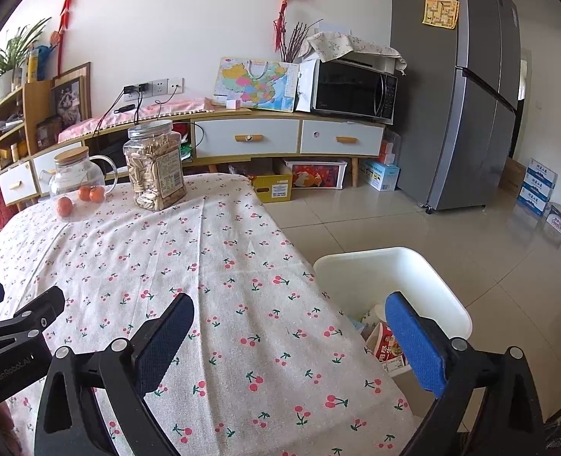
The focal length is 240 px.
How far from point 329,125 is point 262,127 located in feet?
1.068

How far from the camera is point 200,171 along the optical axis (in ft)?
3.741

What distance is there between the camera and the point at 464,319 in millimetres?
267

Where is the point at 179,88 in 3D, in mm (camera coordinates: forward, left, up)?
(1004, 541, 732)

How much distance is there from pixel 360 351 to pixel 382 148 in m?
1.315

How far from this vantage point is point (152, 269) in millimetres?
266

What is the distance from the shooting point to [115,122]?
794 mm

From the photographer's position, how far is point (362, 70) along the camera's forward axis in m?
0.885

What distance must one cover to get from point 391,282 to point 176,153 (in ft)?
1.593

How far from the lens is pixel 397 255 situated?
411mm

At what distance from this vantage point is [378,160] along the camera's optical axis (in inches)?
51.66

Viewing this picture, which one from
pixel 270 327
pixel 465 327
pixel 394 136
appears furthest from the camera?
pixel 394 136

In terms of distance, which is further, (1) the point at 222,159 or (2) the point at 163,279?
(1) the point at 222,159

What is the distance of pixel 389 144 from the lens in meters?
1.226

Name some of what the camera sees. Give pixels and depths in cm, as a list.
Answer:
- paper cup (387, 344): 38.1 cm

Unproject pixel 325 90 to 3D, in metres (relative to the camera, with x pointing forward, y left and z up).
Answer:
(0.915, -0.194, 0.613)

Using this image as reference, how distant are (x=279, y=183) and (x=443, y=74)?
3.411ft

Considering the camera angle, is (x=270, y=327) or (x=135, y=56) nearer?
(x=270, y=327)
